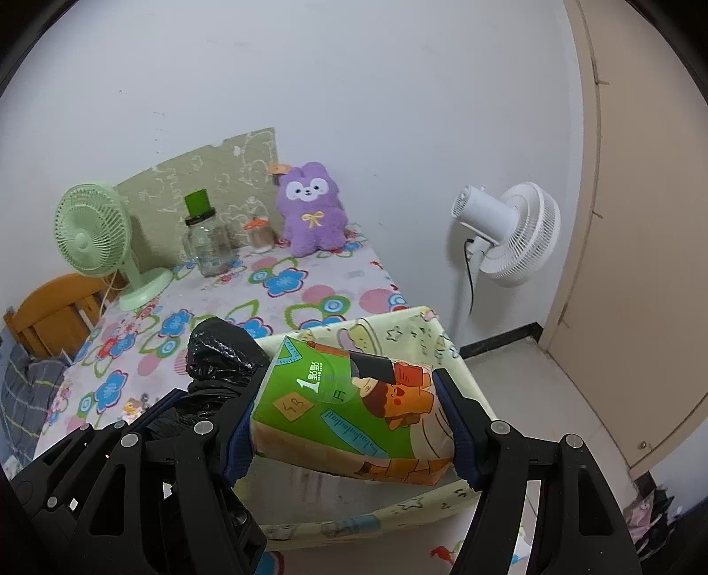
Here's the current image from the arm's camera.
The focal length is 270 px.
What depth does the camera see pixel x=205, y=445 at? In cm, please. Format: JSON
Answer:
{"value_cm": 6.4}
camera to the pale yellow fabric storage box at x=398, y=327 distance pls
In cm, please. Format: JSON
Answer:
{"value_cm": 22.6}
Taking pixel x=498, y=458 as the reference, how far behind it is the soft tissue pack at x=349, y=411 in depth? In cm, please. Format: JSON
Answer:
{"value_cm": 2.9}
